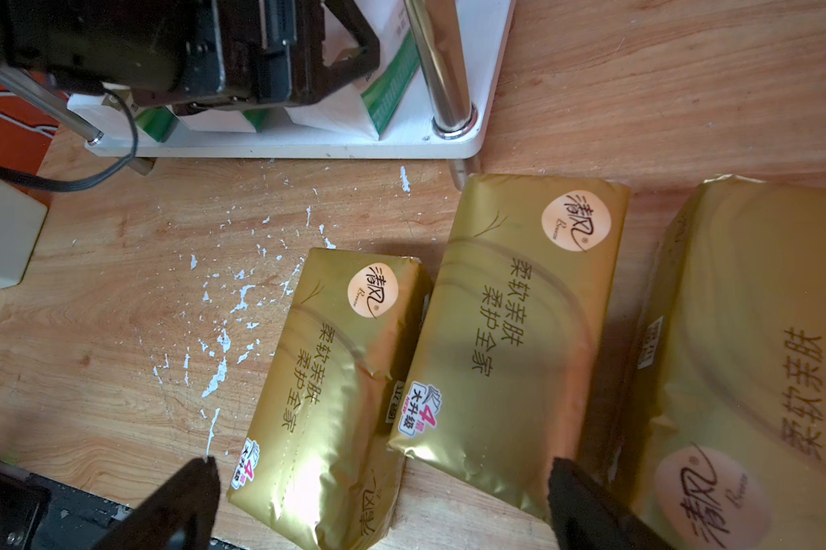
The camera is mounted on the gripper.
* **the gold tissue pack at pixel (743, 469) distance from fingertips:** 13 centimeters
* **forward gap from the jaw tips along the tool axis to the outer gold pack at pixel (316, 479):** 5 centimeters
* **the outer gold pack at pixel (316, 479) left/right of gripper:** Left
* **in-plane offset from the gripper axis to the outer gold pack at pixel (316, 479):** 4 centimeters to the left, 7 centimeters down
